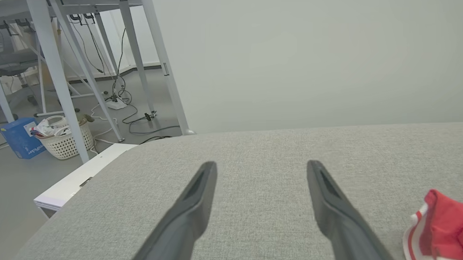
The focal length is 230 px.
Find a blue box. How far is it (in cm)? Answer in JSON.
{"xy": [27, 147], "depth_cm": 125.5}
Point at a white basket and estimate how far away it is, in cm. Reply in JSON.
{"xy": [60, 144], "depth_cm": 115.8}
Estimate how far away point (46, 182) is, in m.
1.068
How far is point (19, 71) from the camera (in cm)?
185.3
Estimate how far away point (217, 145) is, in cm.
40.6
